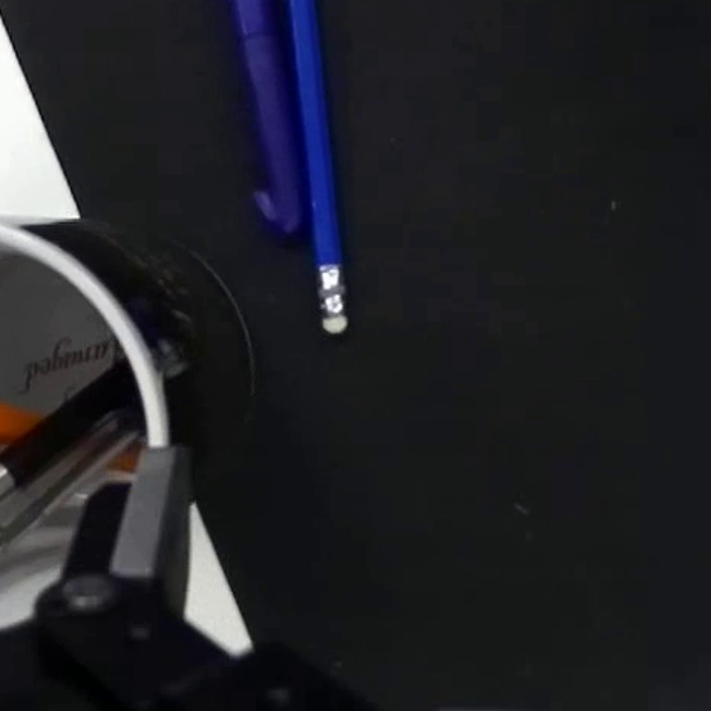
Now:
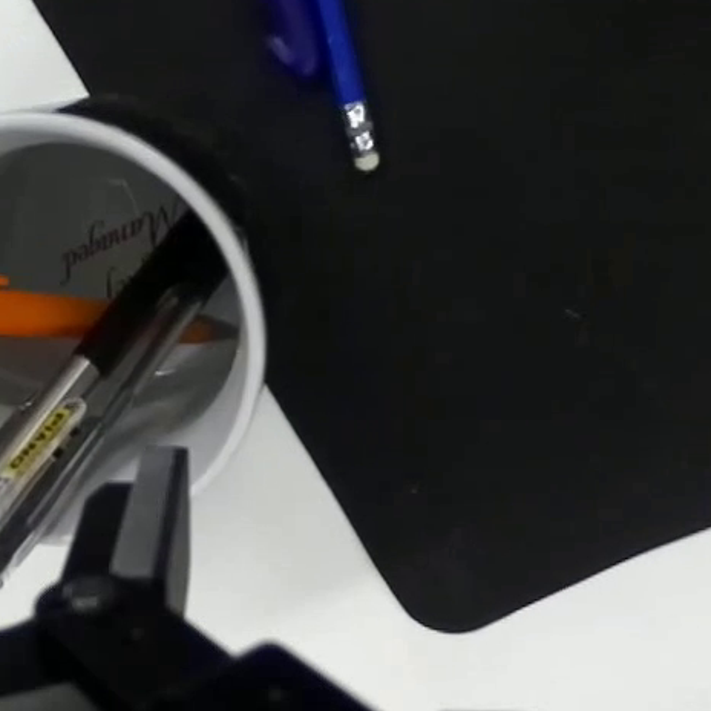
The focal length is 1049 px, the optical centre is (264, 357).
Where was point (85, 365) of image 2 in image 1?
[1, 473]
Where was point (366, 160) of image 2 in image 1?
[334, 322]
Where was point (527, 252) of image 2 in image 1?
[482, 439]
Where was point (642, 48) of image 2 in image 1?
[617, 258]
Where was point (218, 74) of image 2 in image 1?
[204, 218]
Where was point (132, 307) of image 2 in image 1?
[68, 424]
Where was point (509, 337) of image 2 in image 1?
[453, 522]
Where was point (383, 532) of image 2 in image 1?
hidden
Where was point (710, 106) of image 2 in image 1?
[679, 325]
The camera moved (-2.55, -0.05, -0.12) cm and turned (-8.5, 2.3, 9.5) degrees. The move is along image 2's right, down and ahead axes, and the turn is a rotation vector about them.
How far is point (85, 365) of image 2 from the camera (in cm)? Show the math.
In image 1: (1, 473)
Lens distortion: small
Corrected for the turn = (1, 473) rotated by (8.5, -2.3, -9.5) degrees = (-32, 363)
Parallax in x = -32 - 85 = -117 px
Pixels from centre = -32 - 264 = -296 px
Depth = (focal length · move right - pixels from centre · move ahead) / parallax = (1049 · (-2.55) - (-296) · (-0.12)) / (-117) = (-2674.95 - 35.52) / (-117) = -2710.47 / (-117) = 23.2 cm
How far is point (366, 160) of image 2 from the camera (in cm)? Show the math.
In image 1: (334, 322)
Lens distortion: small
Corrected for the turn = (334, 322) rotated by (8.5, -2.3, -9.5) degrees = (273, 157)
Parallax in x = 273 - 366 = -93 px
Pixels from centre = 273 - 264 = 9 px
Depth = (focal length · move right - pixels from centre · move ahead) / parallax = (1049 · (-2.55) - 9 · (-0.12)) / (-93) = (-2674.95 - (-1.08)) / (-93) = -2673.87 / (-93) = 28.8 cm
